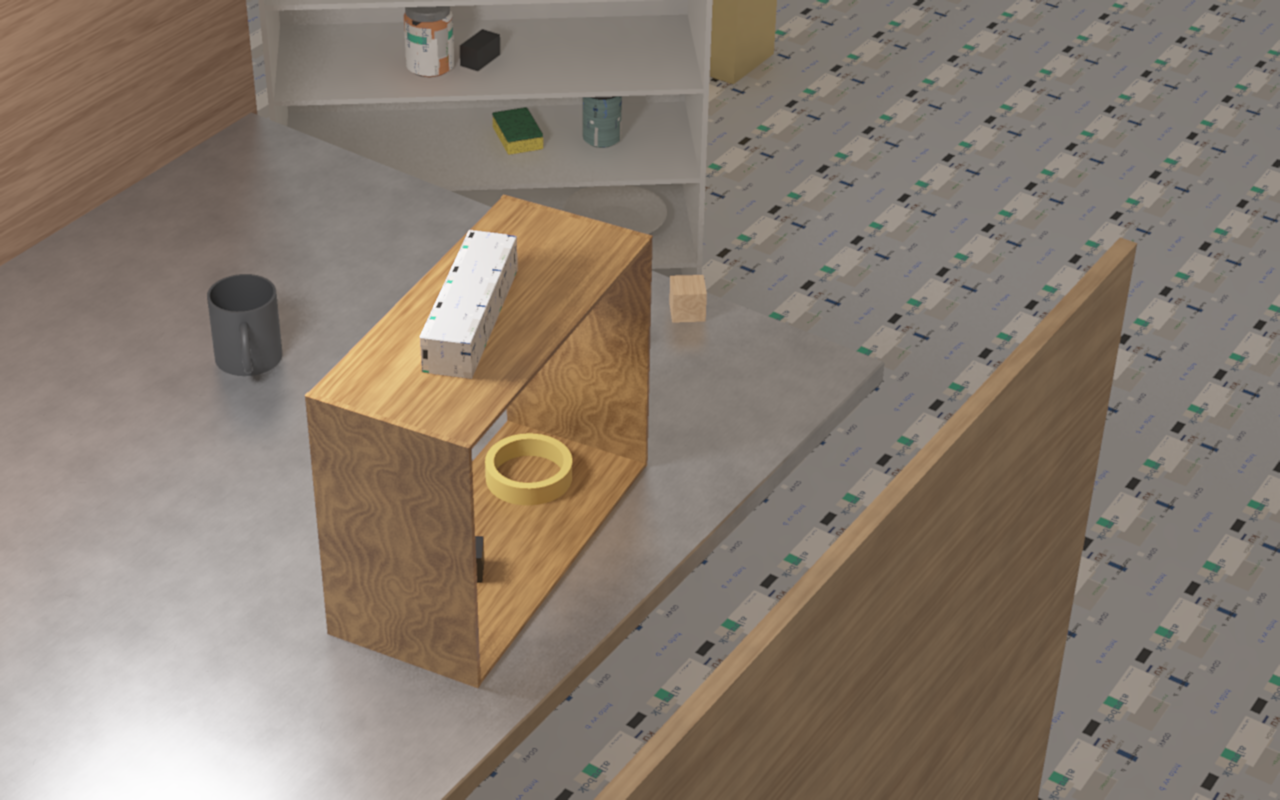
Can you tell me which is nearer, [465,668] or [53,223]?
[465,668]

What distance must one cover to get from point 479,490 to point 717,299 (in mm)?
459

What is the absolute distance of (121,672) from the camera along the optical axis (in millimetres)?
2222

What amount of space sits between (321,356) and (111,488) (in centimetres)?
31.5

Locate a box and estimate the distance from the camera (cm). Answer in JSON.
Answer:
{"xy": [469, 305], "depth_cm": 213.2}

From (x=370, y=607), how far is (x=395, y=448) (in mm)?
218

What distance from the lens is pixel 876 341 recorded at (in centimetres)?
379.5

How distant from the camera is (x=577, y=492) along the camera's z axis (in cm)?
244.1

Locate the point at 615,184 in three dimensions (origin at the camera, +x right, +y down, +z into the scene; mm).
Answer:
(-39, -340, 3566)

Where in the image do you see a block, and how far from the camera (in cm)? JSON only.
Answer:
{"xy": [688, 298], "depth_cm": 268.4}

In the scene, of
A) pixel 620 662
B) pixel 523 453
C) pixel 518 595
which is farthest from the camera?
pixel 620 662

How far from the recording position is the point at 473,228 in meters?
2.312

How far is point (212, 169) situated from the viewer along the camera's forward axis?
116.53 inches

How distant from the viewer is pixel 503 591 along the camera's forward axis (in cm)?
231.5

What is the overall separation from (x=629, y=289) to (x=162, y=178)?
0.865 metres

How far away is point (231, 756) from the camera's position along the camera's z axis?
2135 mm

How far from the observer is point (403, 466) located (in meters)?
2.080

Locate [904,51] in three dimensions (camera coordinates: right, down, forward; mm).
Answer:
(536, -707, 4590)

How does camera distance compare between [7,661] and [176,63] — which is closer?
[7,661]
